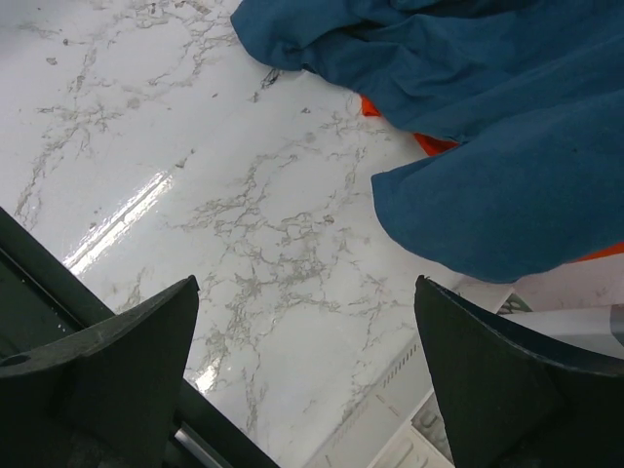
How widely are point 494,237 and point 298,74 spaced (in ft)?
0.982

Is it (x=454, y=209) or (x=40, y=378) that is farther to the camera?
(x=454, y=209)

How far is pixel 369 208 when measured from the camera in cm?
43.9

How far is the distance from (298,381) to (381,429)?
0.101m

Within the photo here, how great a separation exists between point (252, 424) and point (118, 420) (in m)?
0.348

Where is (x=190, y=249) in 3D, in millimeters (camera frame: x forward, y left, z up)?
(403, 127, -15)

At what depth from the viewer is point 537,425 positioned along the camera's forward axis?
69 millimetres

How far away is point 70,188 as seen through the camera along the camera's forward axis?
0.389m

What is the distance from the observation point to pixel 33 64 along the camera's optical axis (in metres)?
0.394

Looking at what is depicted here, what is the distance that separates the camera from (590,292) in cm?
44.9

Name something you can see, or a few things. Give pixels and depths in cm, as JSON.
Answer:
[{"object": "dark blue shirt", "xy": [468, 88], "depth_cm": 36.2}]

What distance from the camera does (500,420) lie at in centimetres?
8.3

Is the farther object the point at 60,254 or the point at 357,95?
the point at 357,95

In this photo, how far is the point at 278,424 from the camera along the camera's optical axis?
1.317 ft

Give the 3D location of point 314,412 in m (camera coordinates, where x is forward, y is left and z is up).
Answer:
(0.408, -0.005, -0.192)

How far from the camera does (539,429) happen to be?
6.9 cm

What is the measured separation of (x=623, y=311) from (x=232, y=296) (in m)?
0.332

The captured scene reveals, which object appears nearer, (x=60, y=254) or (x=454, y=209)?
(x=454, y=209)
